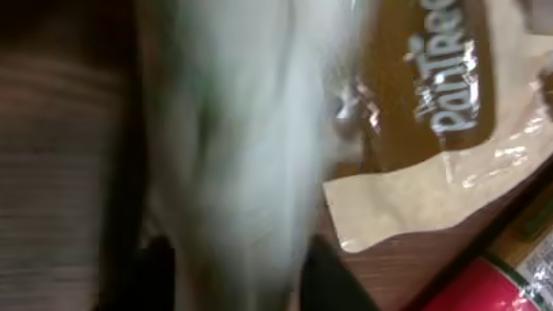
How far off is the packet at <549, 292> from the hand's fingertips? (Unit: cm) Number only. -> 19.0
